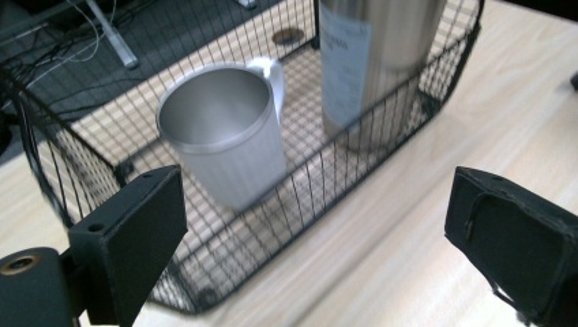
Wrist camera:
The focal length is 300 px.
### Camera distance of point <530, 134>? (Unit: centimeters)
29.7 cm.

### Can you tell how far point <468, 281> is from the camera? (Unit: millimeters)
229 mm.

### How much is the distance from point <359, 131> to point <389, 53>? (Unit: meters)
0.078 m.

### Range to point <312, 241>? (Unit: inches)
10.3 in.

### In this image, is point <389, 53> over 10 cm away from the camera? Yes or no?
Yes.

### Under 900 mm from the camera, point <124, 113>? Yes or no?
Yes.

